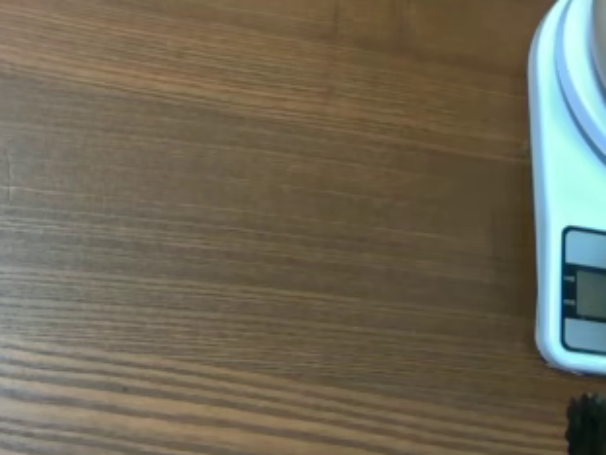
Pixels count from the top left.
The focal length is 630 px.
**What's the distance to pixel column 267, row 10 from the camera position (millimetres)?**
Estimated at 322 millimetres.

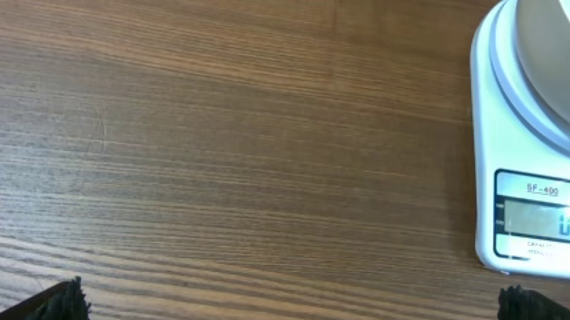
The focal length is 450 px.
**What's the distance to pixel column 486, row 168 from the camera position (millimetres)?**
Estimated at 278 millimetres.

